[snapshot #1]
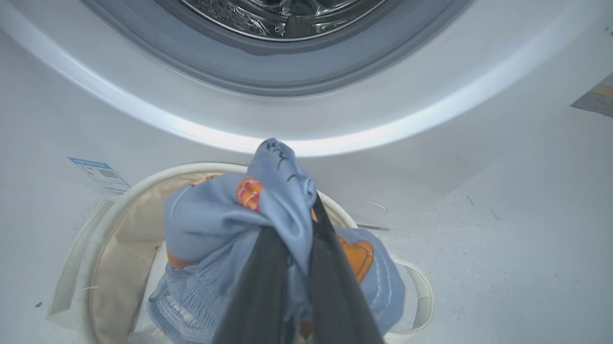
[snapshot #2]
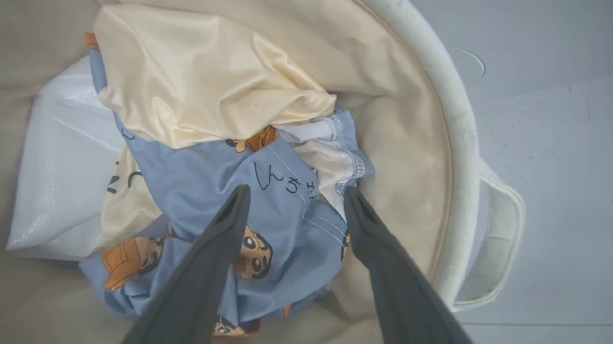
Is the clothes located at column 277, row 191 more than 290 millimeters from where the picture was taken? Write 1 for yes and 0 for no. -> 0
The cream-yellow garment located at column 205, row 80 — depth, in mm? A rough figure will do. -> 132
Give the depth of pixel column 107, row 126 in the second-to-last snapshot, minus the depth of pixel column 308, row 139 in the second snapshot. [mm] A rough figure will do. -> 110
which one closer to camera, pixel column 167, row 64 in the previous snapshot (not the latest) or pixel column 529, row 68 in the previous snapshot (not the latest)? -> pixel column 529, row 68 in the previous snapshot (not the latest)
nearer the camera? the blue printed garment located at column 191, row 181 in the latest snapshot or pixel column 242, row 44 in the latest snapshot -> pixel column 242, row 44 in the latest snapshot
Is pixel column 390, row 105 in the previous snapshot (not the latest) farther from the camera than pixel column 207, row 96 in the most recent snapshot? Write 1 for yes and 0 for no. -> 1
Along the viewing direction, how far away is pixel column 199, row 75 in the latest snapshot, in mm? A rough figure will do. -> 131
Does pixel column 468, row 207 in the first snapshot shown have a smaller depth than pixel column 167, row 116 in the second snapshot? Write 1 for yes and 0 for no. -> 0
